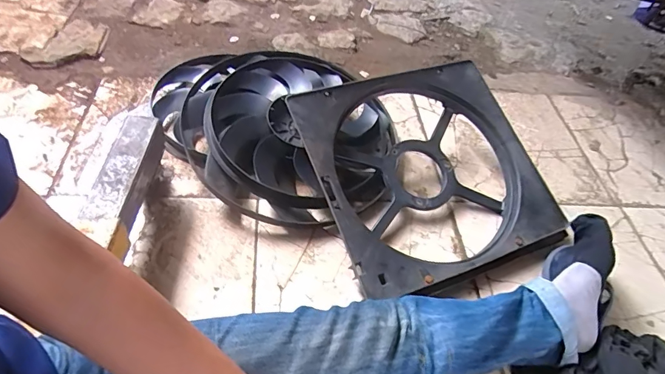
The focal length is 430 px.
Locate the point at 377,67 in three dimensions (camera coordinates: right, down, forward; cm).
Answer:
(13.1, -35.1, 125.3)

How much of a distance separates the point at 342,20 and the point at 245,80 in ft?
1.918

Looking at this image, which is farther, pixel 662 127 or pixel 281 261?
pixel 662 127

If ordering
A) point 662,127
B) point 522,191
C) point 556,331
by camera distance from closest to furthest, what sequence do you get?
point 556,331, point 522,191, point 662,127

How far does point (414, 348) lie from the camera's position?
541mm

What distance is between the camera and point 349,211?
788 millimetres

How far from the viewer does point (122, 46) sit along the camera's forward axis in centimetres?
113.8

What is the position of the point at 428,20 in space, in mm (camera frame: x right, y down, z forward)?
(331, -575, 1484)

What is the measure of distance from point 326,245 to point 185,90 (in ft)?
1.676

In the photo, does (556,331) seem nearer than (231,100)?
Yes

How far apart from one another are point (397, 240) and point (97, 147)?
2.180 feet

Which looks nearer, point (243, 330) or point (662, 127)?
point (243, 330)

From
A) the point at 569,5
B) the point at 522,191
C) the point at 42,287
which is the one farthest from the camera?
the point at 569,5

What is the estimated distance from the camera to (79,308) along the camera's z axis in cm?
30.5

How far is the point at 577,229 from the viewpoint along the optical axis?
0.808 m

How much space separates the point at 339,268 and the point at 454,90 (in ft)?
1.574

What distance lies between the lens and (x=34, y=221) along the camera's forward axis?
0.269 metres

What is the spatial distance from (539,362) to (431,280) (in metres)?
0.201

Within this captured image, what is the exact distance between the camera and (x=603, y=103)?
1.237m

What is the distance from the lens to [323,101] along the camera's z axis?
849mm

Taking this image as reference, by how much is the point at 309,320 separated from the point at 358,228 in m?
0.300

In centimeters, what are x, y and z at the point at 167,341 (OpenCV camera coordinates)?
(-13.5, 12.6, 34.6)

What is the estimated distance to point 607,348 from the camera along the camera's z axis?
27.21 inches
